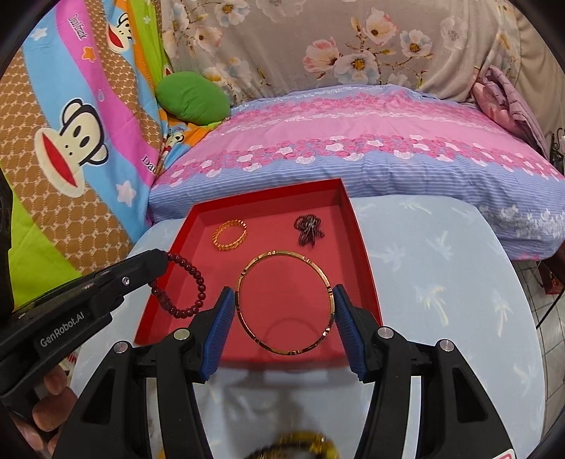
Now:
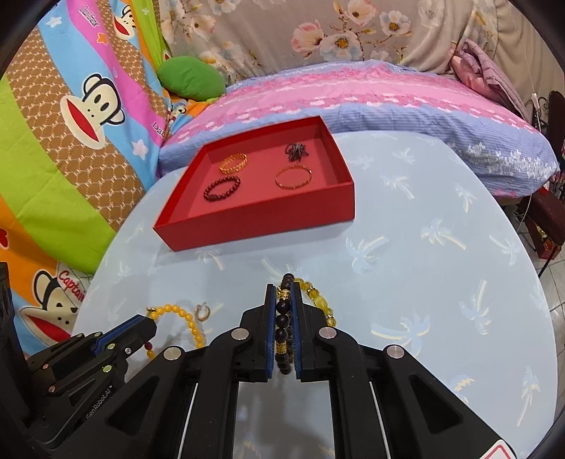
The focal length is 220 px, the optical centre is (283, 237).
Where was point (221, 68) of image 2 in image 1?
[226, 86]
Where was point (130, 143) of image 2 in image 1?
[114, 187]
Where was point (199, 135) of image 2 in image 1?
[193, 179]
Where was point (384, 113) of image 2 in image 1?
[415, 170]
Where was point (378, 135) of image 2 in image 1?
[408, 204]
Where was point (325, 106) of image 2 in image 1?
[345, 155]
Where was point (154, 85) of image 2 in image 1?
[148, 107]
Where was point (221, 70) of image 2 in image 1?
[227, 89]
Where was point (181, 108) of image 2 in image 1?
[178, 135]
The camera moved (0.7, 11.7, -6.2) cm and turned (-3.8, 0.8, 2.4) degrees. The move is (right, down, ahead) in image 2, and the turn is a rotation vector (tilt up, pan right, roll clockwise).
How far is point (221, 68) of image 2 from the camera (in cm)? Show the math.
Match in image 1: (226, 86)
Lens distortion: too large to triangulate
Estimated depth ≈ 86.6 cm
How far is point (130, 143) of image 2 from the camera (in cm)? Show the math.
Match in image 1: (114, 187)
Lens distortion: too large to triangulate
Estimated depth ≈ 40.4 cm
